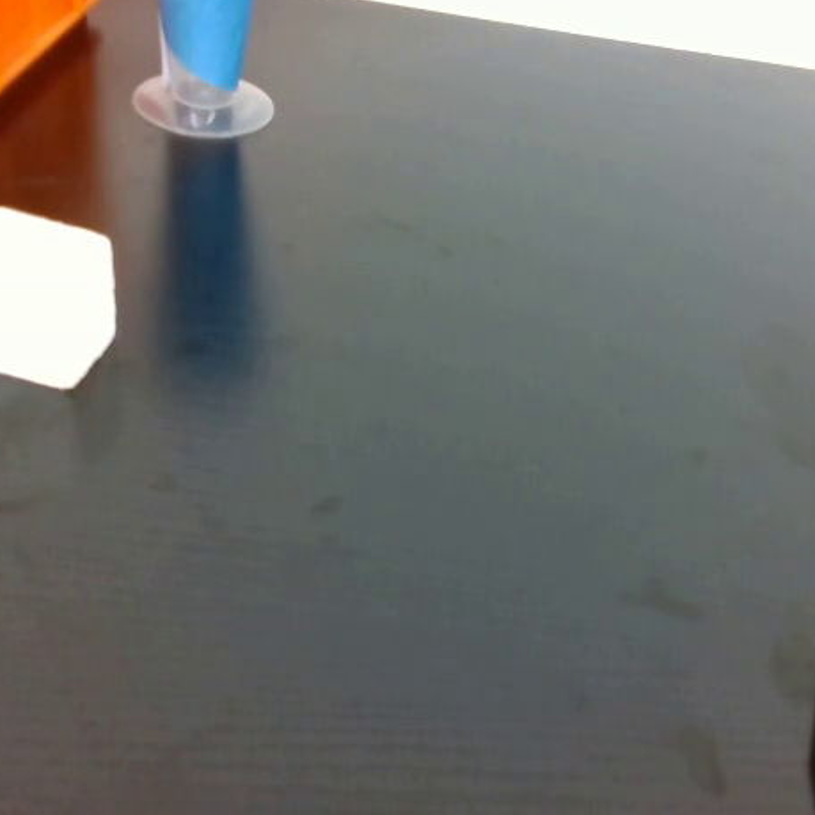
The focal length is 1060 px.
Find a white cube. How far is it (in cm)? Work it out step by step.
Location: (25, 281)
Edge pixels: (2, 373), (43, 219)
Span in the image = sqrt((43 - 2)^2 + (373 - 219)^2) = 159 px
Physical span ≈ 4.2 cm
Depth = focal length * physical span / span in the image = 1060 * 4.2 / 159 = 28.0 cm
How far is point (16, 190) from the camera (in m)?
0.358
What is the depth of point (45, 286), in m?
0.268
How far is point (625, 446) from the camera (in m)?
0.303
